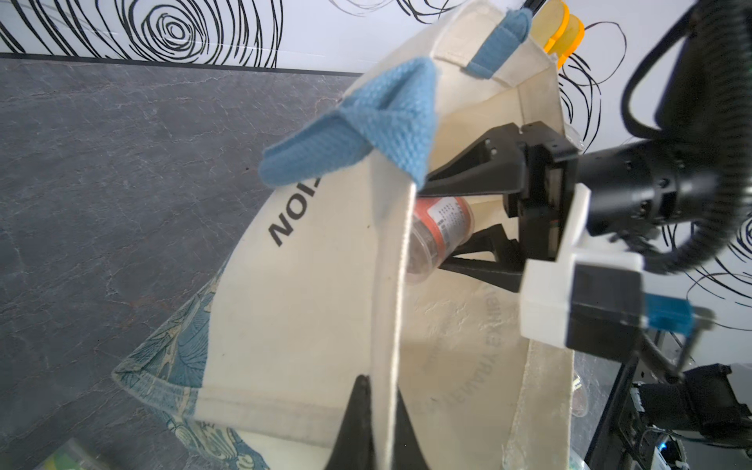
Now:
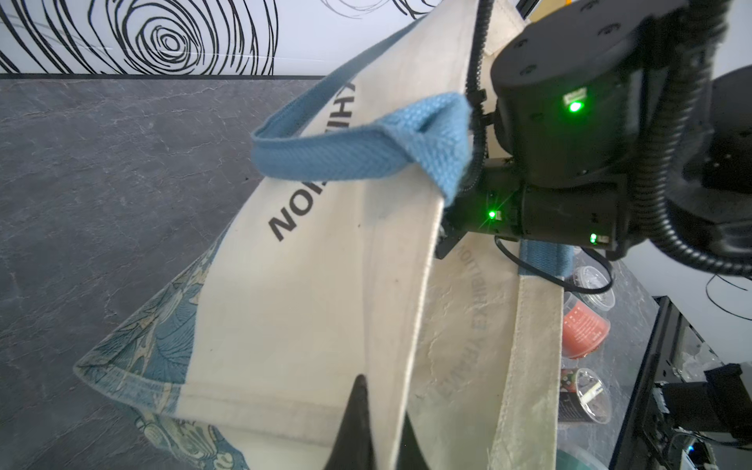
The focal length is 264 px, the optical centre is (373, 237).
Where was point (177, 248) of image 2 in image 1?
[177, 232]
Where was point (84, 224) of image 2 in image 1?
[87, 205]
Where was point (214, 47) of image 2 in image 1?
[218, 38]
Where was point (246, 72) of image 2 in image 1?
[249, 63]
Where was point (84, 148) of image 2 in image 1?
[88, 131]
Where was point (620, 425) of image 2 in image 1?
[598, 421]
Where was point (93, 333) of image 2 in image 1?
[94, 309]
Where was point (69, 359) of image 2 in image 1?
[72, 333]
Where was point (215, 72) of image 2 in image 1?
[219, 62]
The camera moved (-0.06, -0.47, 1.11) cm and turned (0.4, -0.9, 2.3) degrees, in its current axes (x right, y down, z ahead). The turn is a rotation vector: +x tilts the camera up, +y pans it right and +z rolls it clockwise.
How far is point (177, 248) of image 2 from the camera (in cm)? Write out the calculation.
Same point in image 1: (177, 232)
Lens distortion: small
Without the rotation = (177, 232) rotated by (-0.4, 0.9, -2.3) degrees = (183, 242)
Parallax in x = 183 - 177 = 6 px, too small to triangulate
Depth ≈ 26.5 cm
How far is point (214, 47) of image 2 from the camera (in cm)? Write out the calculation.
Same point in image 1: (218, 38)
Lens distortion: small, but non-square pixels can throw off triangulation
Depth ≈ 39.2 cm
